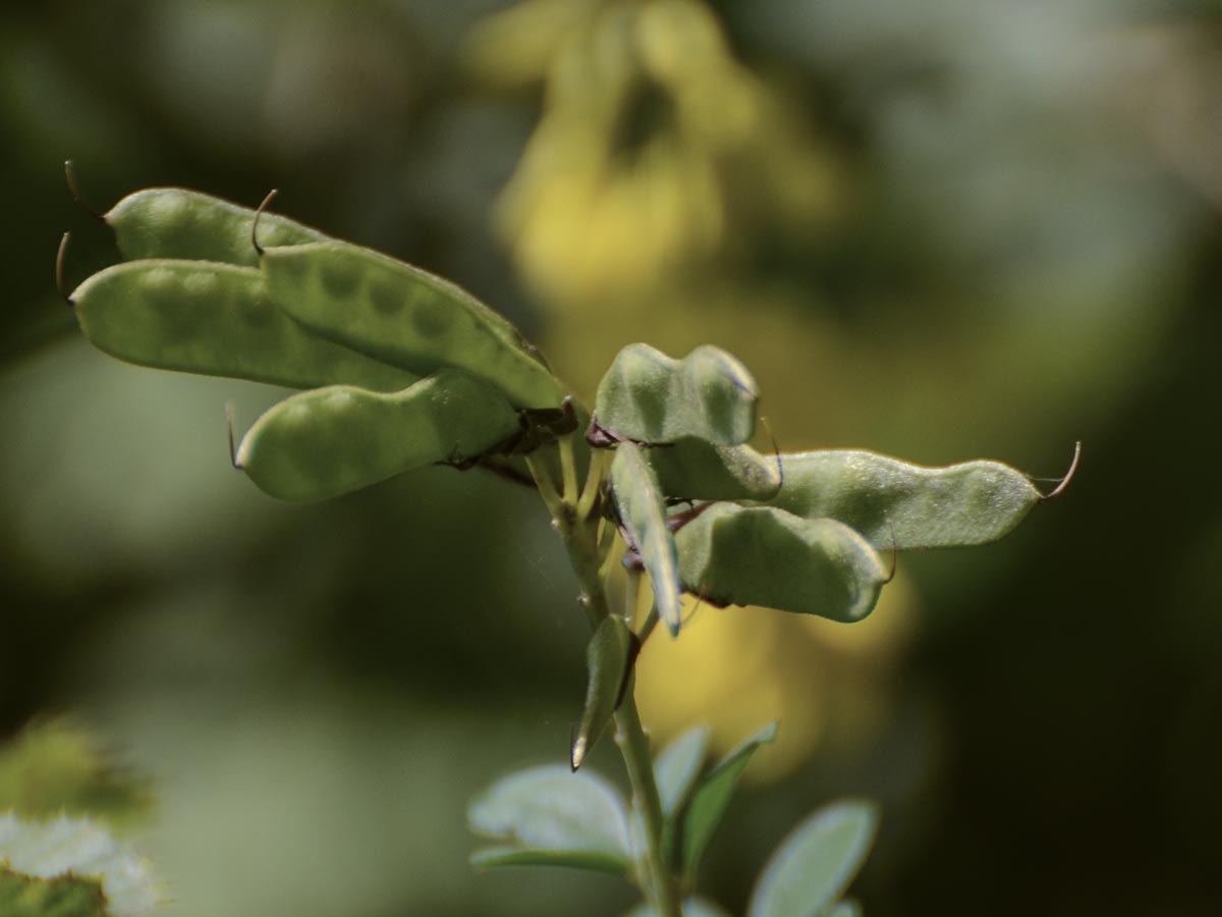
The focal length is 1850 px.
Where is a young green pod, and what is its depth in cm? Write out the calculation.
Position in the image: (215, 328)
Opposite edges: (75, 288), (415, 379)
Size in the image = √((415 - 75)² + (379 - 288)²) = 352 px
True size ≈ 2.2 cm
Depth = focal length × true size / size in the image = 1850 × 2.2 / 352 = 11.6 cm
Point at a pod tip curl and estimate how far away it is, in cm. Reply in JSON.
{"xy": [61, 270], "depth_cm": 12.1}
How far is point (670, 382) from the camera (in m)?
0.108
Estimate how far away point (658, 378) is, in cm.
10.9
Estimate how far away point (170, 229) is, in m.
0.121
